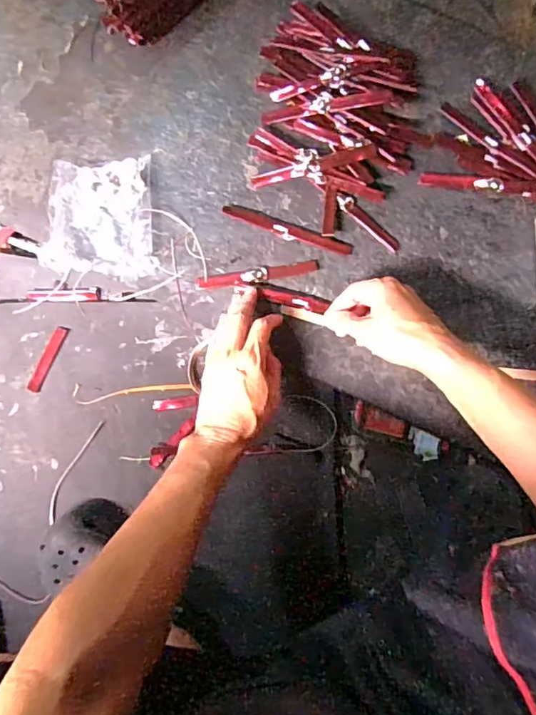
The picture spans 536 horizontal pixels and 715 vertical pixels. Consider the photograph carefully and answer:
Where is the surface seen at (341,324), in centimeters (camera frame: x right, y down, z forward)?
(7.7, -3.5, 53.5)

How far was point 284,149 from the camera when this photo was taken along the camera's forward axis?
0.561 m

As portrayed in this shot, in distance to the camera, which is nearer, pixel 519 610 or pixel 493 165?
pixel 519 610

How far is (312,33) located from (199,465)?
1.566 feet

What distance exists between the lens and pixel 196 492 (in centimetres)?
41.3

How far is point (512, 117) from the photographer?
523 millimetres

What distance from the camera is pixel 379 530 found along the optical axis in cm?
59.2

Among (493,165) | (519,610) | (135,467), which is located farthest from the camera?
(135,467)

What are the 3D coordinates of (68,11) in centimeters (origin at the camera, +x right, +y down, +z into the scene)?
(-24.8, -43.0, 60.8)

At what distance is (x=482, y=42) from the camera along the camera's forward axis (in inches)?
21.58

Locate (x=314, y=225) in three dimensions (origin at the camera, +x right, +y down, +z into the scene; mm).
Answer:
(53, -150, 569)

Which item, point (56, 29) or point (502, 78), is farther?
point (56, 29)

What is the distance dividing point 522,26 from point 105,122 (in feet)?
1.622

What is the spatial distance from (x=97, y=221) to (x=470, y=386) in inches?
17.31

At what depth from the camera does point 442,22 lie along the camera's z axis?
0.552m

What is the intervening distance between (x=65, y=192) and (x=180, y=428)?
12.09 inches

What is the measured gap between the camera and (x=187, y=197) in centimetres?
58.5

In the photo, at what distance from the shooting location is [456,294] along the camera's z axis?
0.554 metres

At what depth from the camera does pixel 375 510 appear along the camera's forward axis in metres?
0.594

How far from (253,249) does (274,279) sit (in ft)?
0.143

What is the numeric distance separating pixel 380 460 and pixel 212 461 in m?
0.233

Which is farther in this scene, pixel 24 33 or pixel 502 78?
pixel 24 33

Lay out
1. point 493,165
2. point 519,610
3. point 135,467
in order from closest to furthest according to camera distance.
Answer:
1. point 519,610
2. point 493,165
3. point 135,467
